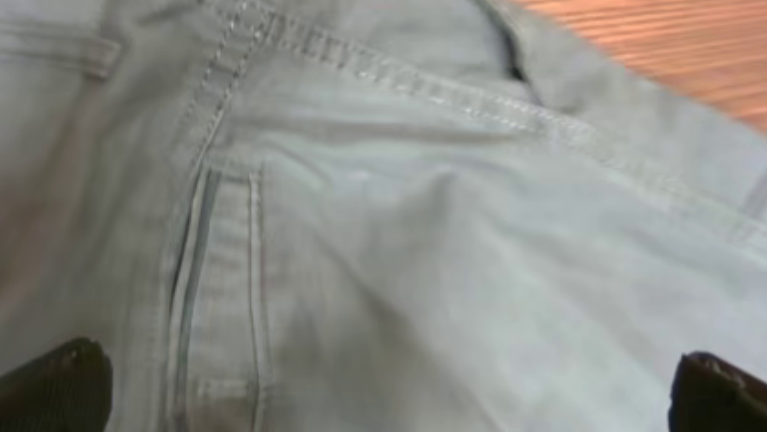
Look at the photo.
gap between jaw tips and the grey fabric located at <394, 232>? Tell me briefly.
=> Looks like 11.8 cm.
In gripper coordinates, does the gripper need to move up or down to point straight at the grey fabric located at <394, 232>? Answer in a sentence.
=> It's down.
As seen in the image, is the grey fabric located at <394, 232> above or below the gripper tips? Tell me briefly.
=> In the image, the grey fabric located at <394, 232> is above the gripper tips.
